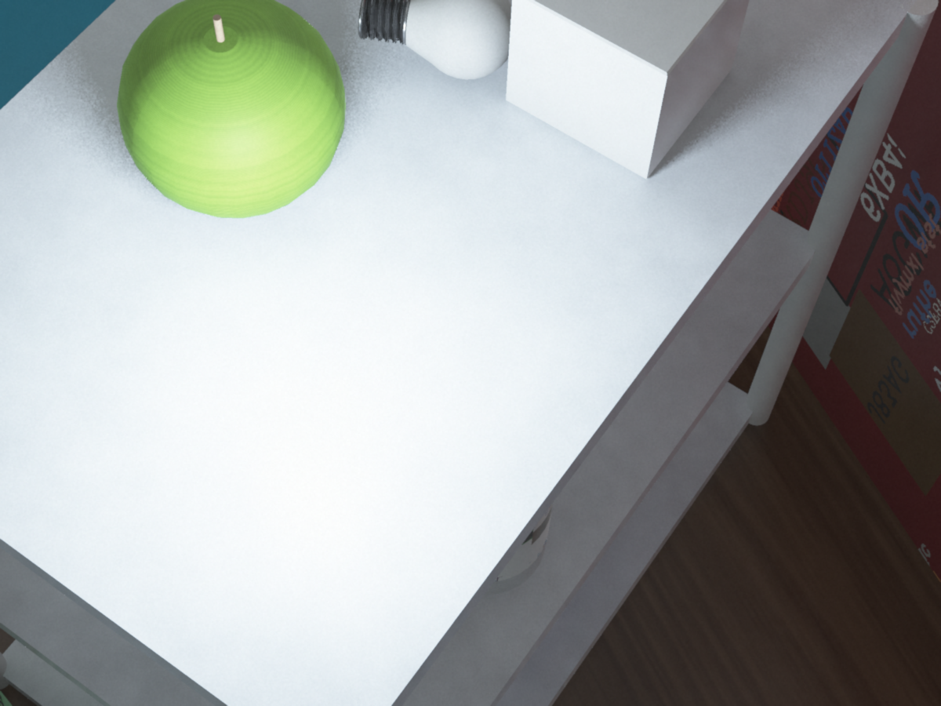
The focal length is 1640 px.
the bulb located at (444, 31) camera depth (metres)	0.561
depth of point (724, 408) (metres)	0.900
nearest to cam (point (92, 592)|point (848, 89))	point (92, 592)
